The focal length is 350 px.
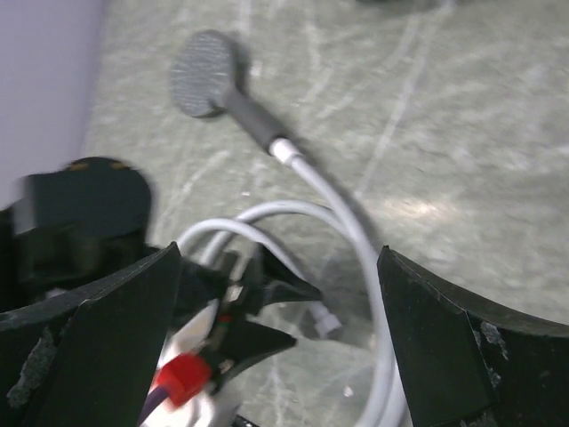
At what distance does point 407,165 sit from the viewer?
31.5 cm

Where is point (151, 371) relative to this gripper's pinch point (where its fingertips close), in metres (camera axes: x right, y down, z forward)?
(-0.043, 0.036, -0.030)

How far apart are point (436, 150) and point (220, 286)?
8.35 inches

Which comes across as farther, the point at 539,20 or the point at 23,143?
the point at 23,143

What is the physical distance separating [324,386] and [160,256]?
0.270 meters

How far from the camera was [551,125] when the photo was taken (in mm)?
253

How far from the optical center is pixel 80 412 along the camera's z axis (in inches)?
3.19

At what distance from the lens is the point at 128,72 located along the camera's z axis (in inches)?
26.49

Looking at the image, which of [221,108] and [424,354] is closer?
[424,354]

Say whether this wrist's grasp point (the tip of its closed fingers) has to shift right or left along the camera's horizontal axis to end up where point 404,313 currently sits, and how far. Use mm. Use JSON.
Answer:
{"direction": "right", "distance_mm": 43}

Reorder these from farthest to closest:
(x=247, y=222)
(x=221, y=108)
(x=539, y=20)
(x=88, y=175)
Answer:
(x=221, y=108), (x=247, y=222), (x=539, y=20), (x=88, y=175)

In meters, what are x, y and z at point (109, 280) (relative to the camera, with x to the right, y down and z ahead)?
(-0.054, 0.021, 0.104)

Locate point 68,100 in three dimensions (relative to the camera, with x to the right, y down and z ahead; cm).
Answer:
(-49.0, -24.4, 76.2)

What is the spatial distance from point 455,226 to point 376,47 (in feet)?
0.639

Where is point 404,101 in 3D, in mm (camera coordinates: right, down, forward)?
(106, -102, 324)

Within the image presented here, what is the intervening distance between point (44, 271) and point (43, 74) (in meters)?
0.716

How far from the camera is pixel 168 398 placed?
0.585 ft

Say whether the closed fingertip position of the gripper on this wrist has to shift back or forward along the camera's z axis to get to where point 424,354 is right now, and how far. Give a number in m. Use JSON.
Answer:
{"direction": "back", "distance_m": 0.052}

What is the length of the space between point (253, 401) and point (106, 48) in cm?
76.5

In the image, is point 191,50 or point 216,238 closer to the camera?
point 216,238

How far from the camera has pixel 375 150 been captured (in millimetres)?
336

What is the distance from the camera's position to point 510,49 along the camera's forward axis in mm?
276

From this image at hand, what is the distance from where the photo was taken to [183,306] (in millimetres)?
250

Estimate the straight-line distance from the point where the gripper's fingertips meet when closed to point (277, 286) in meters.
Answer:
0.127

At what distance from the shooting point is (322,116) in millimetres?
380

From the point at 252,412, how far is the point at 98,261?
0.906 ft

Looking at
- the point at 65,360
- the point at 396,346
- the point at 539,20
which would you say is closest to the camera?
the point at 65,360
